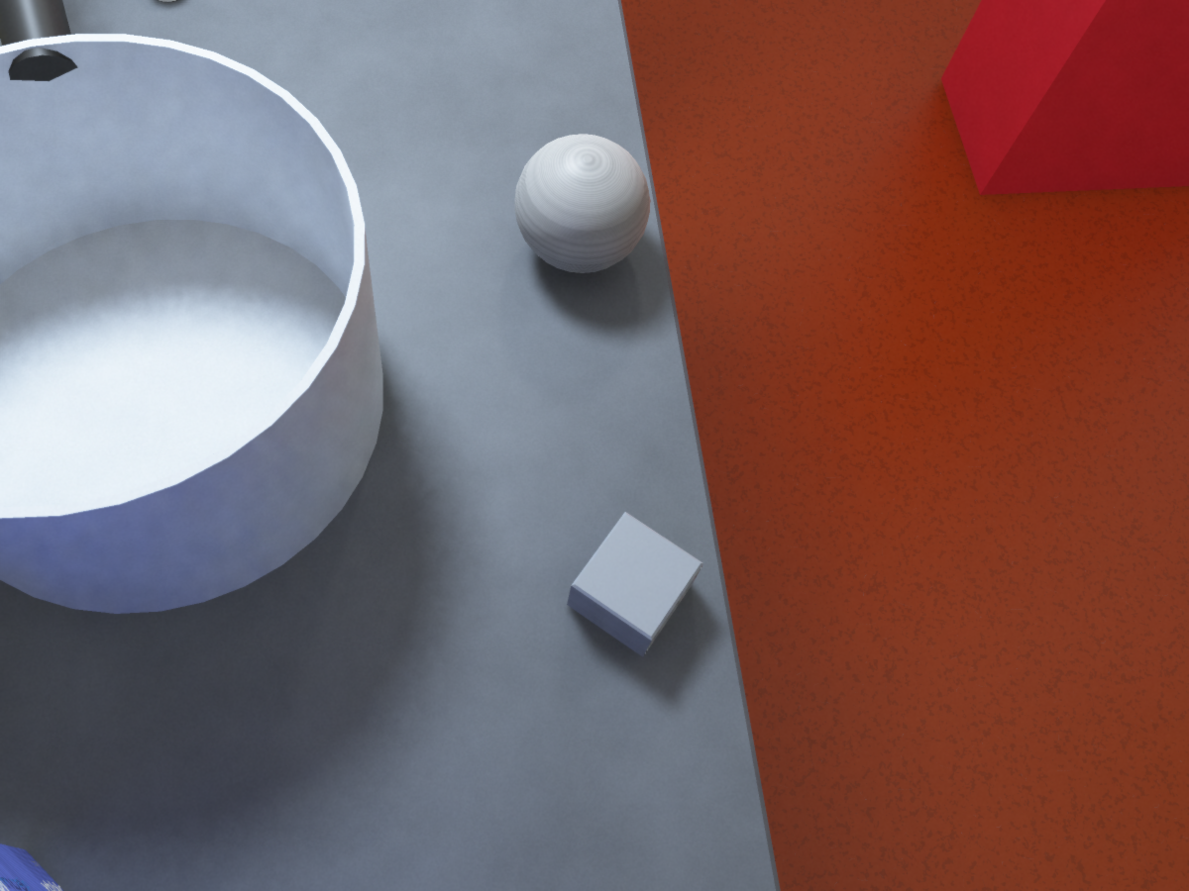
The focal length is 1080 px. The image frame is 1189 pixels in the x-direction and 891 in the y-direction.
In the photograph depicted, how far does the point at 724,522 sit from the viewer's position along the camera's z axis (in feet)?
4.278

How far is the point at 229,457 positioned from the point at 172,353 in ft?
0.435

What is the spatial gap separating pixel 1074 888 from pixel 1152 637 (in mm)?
319

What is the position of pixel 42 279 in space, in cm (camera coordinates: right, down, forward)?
(-21.2, -6.4, 41.4)

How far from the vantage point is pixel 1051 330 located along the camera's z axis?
1.469 meters

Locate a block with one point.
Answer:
(633,583)

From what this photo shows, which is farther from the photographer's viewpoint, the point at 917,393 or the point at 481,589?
the point at 917,393

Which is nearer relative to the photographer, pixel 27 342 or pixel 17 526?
pixel 17 526

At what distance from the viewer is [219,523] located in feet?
1.057

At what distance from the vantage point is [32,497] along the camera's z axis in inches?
14.84

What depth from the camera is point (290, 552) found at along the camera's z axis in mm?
376

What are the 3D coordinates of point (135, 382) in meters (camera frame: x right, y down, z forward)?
(-0.170, -0.023, 0.399)

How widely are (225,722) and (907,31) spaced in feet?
5.401

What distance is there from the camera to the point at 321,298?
422mm

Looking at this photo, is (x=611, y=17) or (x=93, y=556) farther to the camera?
(x=611, y=17)

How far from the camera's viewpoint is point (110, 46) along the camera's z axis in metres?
0.353

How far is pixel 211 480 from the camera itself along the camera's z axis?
298mm

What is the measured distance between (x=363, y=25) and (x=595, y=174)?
6.56 inches
